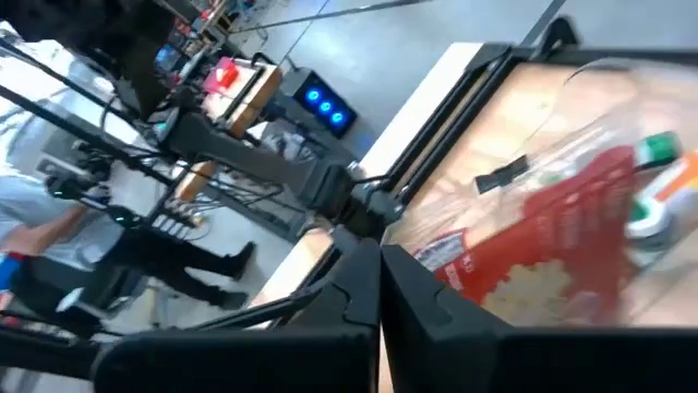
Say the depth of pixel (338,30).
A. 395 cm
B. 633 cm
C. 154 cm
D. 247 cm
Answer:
A
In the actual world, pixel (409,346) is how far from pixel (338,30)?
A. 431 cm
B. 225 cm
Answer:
A
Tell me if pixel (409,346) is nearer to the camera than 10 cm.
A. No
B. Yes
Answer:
B
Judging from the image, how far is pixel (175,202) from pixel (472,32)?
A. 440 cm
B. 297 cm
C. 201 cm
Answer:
C
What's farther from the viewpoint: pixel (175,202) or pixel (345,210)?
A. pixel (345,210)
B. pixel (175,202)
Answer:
B
